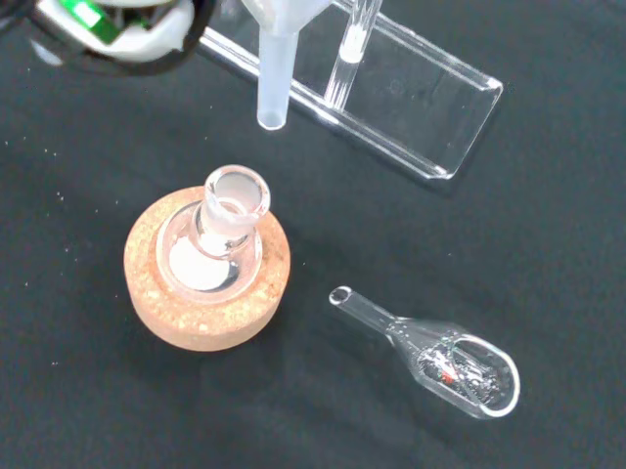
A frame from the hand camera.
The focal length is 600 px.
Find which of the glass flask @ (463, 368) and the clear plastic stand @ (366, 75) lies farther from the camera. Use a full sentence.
Comparing how far the glass flask @ (463, 368) and the clear plastic stand @ (366, 75) are from the camera, the farther is the clear plastic stand.

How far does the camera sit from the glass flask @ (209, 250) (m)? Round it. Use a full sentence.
Relative to the camera, the glass flask @ (209, 250) sits at a depth of 0.27 m.

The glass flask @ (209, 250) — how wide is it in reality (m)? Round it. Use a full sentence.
The glass flask @ (209, 250) has a width of 0.05 m.

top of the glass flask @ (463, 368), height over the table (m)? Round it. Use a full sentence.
Measured up from the table, the highest point of the glass flask @ (463, 368) is at 0.03 m.

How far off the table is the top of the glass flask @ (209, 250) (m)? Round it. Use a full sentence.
The top of the glass flask @ (209, 250) is 0.10 m above the table.

